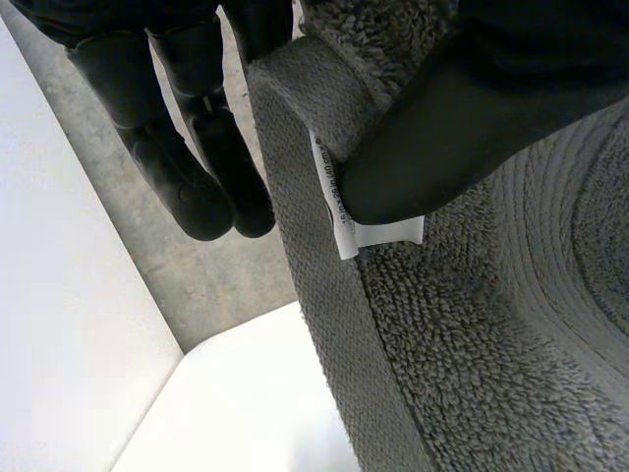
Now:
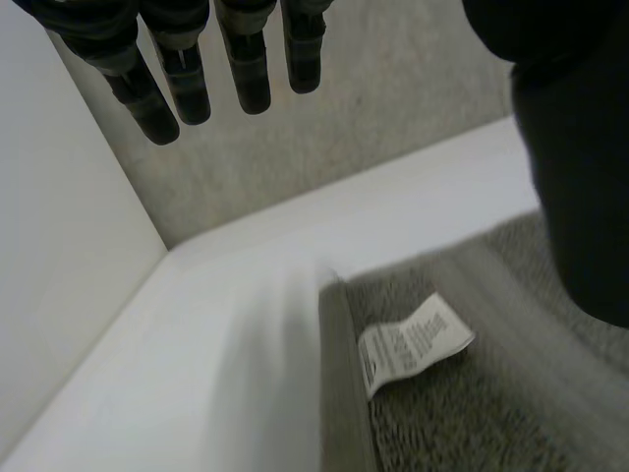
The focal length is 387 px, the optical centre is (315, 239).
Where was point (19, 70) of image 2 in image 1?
[53, 199]
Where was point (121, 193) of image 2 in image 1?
[139, 300]
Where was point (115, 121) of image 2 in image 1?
[136, 231]
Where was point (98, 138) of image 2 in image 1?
[120, 249]
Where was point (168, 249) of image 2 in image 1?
[184, 352]
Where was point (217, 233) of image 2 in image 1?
[231, 335]
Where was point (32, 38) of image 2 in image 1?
[68, 167]
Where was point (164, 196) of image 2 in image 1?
[180, 299]
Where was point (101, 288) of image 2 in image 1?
[115, 407]
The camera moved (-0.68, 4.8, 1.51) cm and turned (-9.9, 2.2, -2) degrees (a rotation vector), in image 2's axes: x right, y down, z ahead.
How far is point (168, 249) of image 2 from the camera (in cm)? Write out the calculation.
In image 1: (184, 352)
Lens distortion: small
Without the rotation = (184, 352) rotated by (9.9, -2.2, 2) degrees = (169, 279)
Parallax in y = 279 - 249 = 30 px
Pixels from centre = 279 - 239 = 40 px
Depth = (focal length * move down - pixels from centre * move ahead) / parallax = (387 * 4.8 - 40 * 1.51) / 30 = (1857.6 - 60.4) / 30 = 1797.2 / 30 = 59.9 cm
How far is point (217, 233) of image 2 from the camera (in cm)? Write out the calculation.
In image 1: (231, 335)
Lens distortion: small
Without the rotation = (231, 335) rotated by (9.9, -2.2, 2) degrees = (216, 264)
Parallax in y = 264 - 233 = 31 px
Pixels from centre = 264 - 239 = 25 px
Depth = (focal length * move down - pixels from centre * move ahead) / parallax = (387 * 4.8 - 25 * 1.51) / 31 = (1857.6 - 37.75) / 31 = 1819.85 / 31 = 58.7 cm
